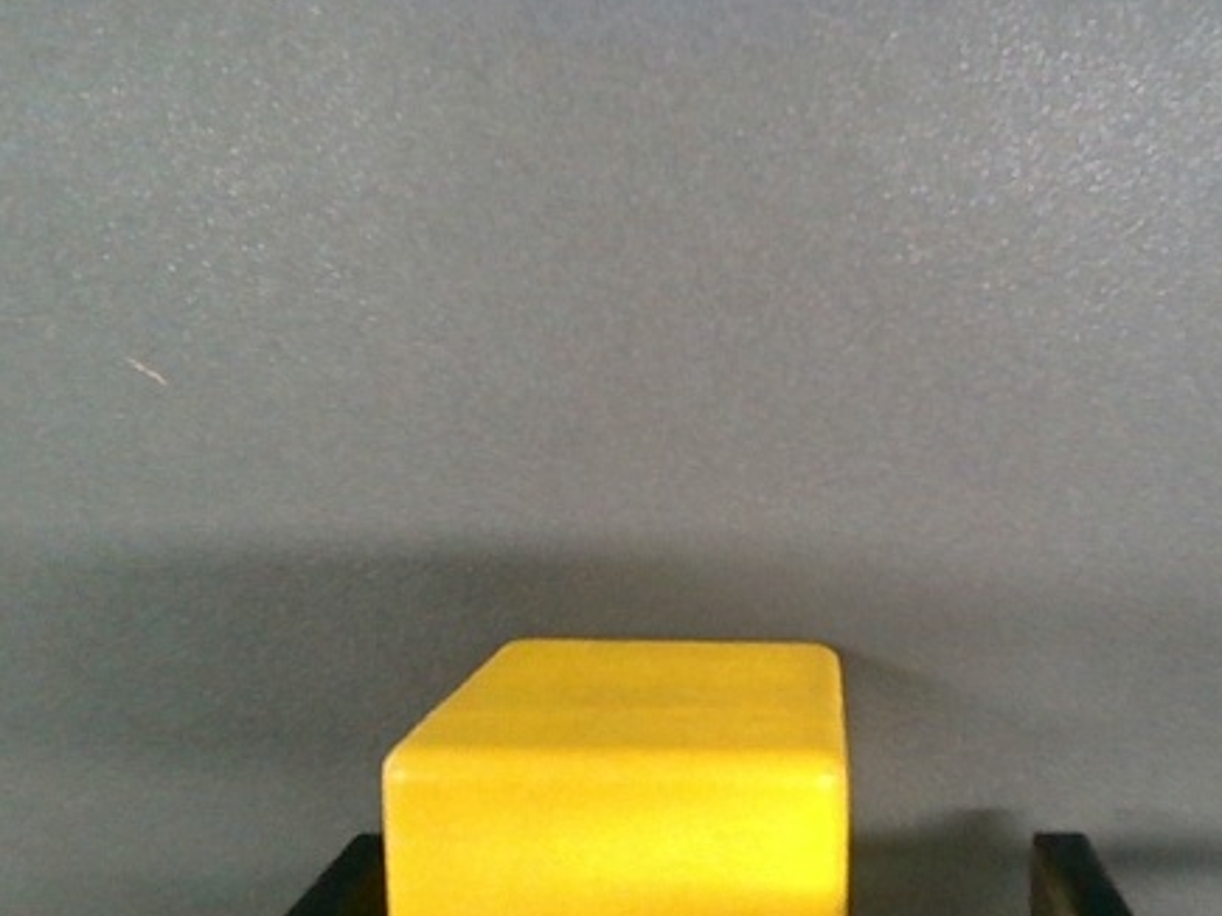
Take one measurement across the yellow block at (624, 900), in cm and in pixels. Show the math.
True span ≈ 4.6 cm
Opposite edges: (391, 900), (844, 900)
Span in the image = 844 - 391 = 453 px
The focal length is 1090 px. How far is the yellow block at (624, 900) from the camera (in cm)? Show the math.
Depth = focal length * true span / span in the image = 1090 * 4.6 / 453 = 11.1 cm
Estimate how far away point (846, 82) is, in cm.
15.4
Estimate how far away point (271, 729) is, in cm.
16.5
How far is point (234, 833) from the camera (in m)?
0.167
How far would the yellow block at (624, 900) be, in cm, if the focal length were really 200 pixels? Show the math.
Depth = focal length * true span / span in the image = 200 * 4.6 / 453 = 2.0 cm
